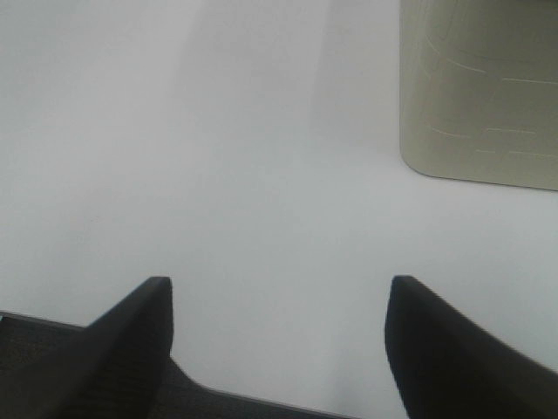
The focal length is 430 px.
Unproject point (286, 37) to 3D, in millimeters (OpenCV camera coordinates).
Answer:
(8, -179, 500)

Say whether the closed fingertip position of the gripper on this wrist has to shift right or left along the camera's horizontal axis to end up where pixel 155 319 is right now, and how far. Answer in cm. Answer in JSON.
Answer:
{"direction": "left", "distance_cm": 2.9}

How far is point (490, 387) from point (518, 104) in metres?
0.29

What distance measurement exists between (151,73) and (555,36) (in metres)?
0.37

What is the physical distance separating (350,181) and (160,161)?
17.6 centimetres

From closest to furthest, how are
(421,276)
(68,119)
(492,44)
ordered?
(492,44), (421,276), (68,119)

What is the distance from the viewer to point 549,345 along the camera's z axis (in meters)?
0.32

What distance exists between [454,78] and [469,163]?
9.5cm

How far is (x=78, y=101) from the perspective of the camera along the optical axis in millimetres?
447

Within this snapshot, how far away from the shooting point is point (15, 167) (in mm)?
404

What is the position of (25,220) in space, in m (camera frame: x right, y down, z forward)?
(-0.215, 0.022, 0.374)

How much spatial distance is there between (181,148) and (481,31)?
0.27 metres

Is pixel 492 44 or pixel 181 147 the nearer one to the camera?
pixel 492 44

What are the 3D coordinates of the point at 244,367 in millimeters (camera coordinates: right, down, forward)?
(-24, 122, 310)

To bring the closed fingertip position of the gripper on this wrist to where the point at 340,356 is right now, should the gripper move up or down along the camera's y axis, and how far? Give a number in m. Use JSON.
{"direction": "down", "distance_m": 0.084}

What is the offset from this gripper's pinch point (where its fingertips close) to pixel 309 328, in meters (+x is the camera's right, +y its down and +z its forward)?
(0.022, 0.068, 0.204)

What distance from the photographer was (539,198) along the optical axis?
1.256 feet

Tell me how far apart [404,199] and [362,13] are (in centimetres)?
26.0

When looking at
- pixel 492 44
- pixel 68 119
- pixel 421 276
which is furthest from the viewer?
pixel 68 119

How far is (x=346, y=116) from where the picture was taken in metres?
0.44

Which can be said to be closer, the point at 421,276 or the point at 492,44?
the point at 492,44

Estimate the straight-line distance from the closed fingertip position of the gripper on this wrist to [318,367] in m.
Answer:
0.21

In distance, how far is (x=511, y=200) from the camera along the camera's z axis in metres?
0.38

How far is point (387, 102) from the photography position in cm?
44.6

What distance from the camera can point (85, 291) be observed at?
340mm

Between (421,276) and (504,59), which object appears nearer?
(504,59)

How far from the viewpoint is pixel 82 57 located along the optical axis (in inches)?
19.02
